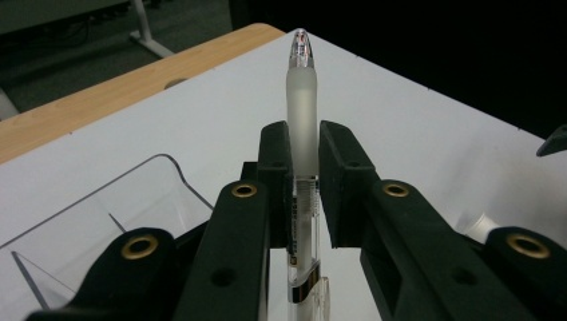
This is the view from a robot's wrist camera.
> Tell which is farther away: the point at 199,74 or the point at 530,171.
point at 199,74
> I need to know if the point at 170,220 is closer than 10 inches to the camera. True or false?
True
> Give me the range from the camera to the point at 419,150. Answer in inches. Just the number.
13.5
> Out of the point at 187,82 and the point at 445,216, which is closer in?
point at 445,216
